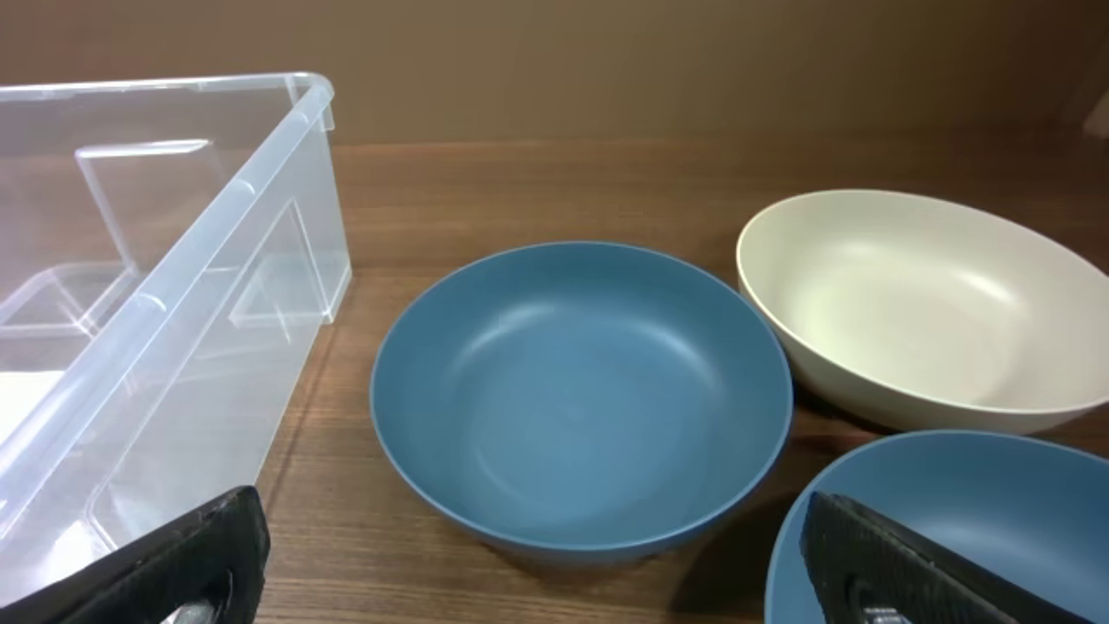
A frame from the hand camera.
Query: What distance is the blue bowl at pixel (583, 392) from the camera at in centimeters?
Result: 31.4
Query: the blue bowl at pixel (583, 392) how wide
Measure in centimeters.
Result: 18.9
